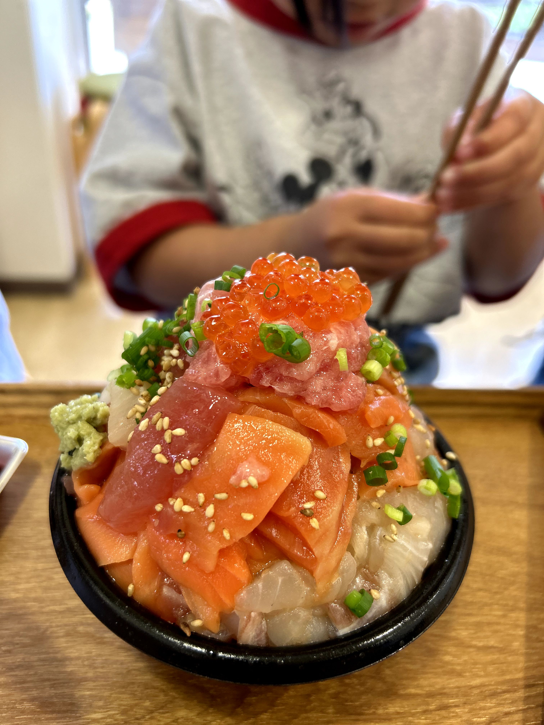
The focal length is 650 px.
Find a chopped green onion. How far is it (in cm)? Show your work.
Pixel: (284, 342)
Endpoints: (259, 328), (308, 356)
Size in the image = sqrt((308 - 259)^2 + (356 - 328)^2) = 56 px
Real size ≈ 2.1 cm
Distance = focal length * real size / size in the image = 650 * 2.1 / 56 = 24.4 cm
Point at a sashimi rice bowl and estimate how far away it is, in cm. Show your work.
Pixel: (260, 462)
Endpoints: (147, 320), (385, 613)
Size in the image = sqrt((385 - 147)^2 + (613 - 320)^2) = 377 px
Real size ≈ 14.1 cm
Distance = focal length * real size / size in the image = 650 * 14.1 / 377 = 24.3 cm
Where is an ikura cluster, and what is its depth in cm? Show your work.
Pixel: (279, 303)
Endpoints: (202, 330), (357, 277)
Size in the image = sqrt((357 - 202)^2 + (330 - 277)^2) = 164 px
Real size ≈ 6.3 cm
Distance = focal length * real size / size in the image = 650 * 6.3 / 164 = 25.0 cm
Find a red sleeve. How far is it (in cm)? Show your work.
Pixel: (138, 239)
Endpoints: (105, 283), (183, 201)
Size in the image = sqrt((183 - 105)^2 + (283 - 201)^2) = 113 px
Real size ≈ 8.3 cm
Distance = focal length * real size / size in the image = 650 * 8.3 / 113 = 47.7 cm
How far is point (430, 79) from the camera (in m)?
0.516
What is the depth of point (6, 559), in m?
0.300
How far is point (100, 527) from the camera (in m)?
0.249
